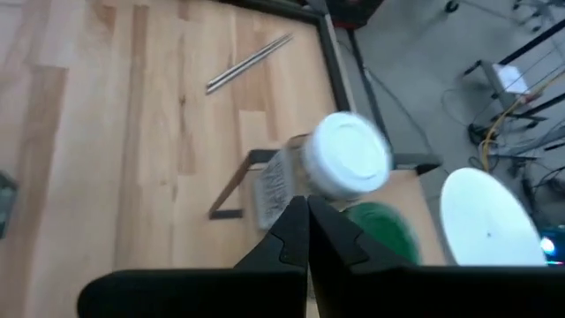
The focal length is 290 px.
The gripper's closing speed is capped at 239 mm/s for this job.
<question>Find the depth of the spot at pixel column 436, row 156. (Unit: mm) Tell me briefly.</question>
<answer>The spot at pixel column 436, row 156 sits about 290mm away.</answer>
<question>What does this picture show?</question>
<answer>It is a wrist-camera view over a light wooden work surface, with a white-capped jar and a round green-topped item near the dark gripper.</answer>
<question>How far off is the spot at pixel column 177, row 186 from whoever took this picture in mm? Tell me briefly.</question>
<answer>358mm, roughly.</answer>
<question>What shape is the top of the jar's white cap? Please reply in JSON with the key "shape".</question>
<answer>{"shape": "round"}</answer>
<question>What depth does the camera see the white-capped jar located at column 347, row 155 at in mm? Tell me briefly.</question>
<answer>Estimated at 143mm.</answer>
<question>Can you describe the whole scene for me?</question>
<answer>A dark gripper reaches in from the bottom edge over a wooden tabletop. Near it are a jar with a white cap, a round green-topped item and a white rounded object, with a thin silver rod lying farther back on the wood. Beyond the table there is a grey floor with cables and some equipment.</answer>
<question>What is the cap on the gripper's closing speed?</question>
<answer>239 mm/s</answer>
